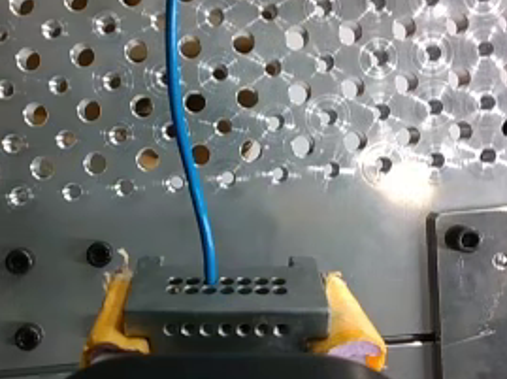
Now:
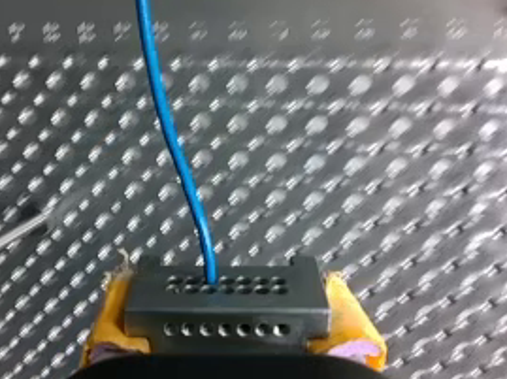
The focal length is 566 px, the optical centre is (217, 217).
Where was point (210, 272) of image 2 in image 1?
on the gripper
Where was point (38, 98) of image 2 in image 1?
out of view
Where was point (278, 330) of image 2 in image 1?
moved
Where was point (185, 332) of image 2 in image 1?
moved
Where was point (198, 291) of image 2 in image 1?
on the gripper
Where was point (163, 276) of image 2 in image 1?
on the gripper
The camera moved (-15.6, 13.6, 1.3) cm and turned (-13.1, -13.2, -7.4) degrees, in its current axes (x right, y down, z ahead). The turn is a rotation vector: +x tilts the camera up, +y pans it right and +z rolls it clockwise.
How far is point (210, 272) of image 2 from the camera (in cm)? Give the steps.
Match in image 1: it moves with the camera, so can't triangulate
Depth by eye ≈ 12.2 cm
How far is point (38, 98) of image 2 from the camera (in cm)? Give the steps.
Match in image 1: out of view, so can't triangulate
Depth by eye ≈ 31.4 cm
